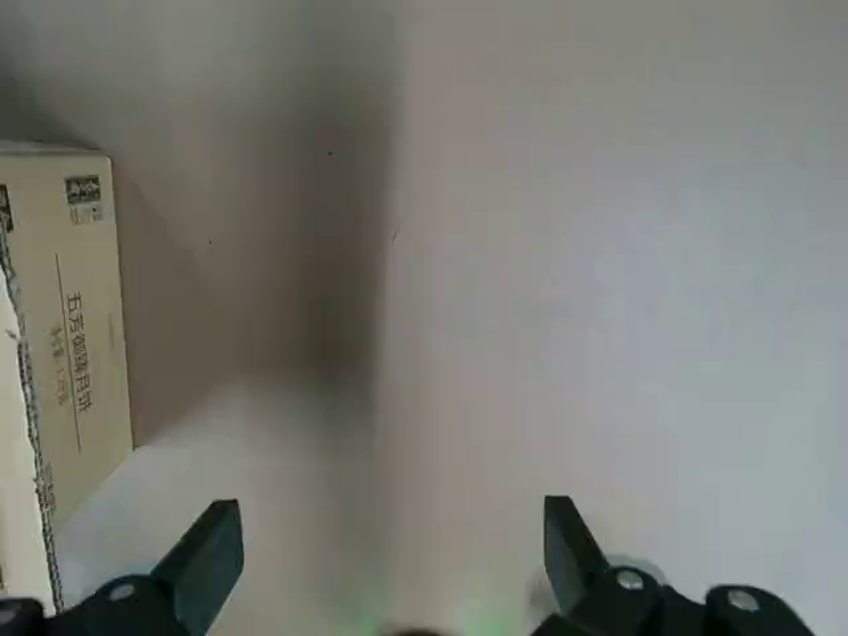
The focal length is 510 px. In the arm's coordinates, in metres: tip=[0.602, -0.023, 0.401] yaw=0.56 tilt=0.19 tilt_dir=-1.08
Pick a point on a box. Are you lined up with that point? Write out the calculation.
Box: at (66, 306)
Spot straight below the gripper: (423, 257)
Offset right in the image: about -0.312 m
Offset up in the image: about -0.023 m
Image right, in the arm's axes = (cos(yaw), sin(yaw)) = (cos(0.56), sin(0.56)) = (0.847, 0.531)
Image up, in the arm's axes = (-sin(yaw), cos(yaw)) = (-0.531, 0.847)
Move = offset right * image right + offset up * image up = -0.312 * (0.847, 0.531) + (-0.023) * (-0.531, 0.847) = (-0.252, -0.185) m
New position = tip + move = (0.602, -0.023) + (-0.252, -0.185) = (0.350, -0.208) m
Distance to move = sqrt((-0.252)^2 + (-0.185)^2) = 0.313 m
Lined up (within 0.02 m)? 0.313 >= 0.02, so no
